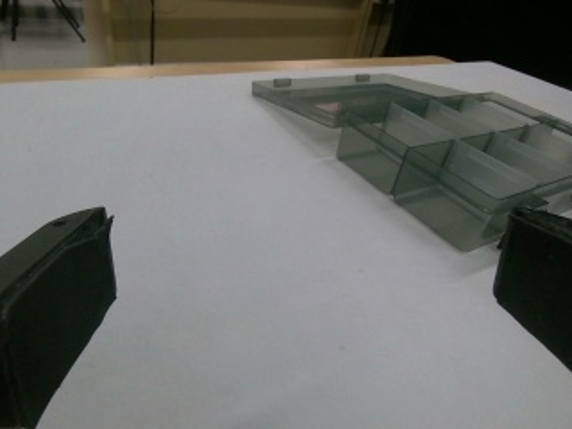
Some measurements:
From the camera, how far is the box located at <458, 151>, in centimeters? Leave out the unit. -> 27.7
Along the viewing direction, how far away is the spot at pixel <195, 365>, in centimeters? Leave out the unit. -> 15.5
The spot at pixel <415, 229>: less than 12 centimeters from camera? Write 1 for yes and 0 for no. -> 0
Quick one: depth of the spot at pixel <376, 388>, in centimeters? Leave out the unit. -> 16.0
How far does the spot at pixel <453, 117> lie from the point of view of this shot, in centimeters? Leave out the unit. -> 32.9
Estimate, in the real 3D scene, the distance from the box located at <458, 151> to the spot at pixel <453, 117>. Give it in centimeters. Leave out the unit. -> 6.5
